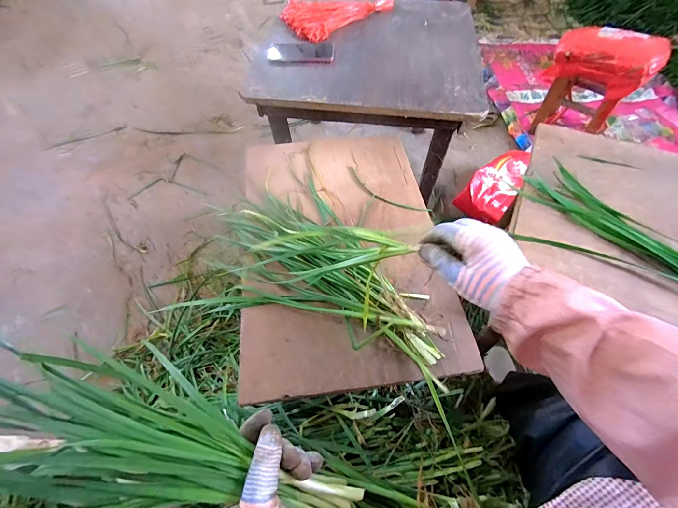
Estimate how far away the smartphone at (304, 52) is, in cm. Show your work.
Edges: (266, 53), (334, 52)
True size across the view: about 17.2 cm
Size in pixels = sqrt((334 - 266)^2 + (53 - 52)^2) = 68 px
Focal length: about 330 px
Depth = focal length * true size / size in pixels = 330 * 17.2 / 68 = 83.5 cm
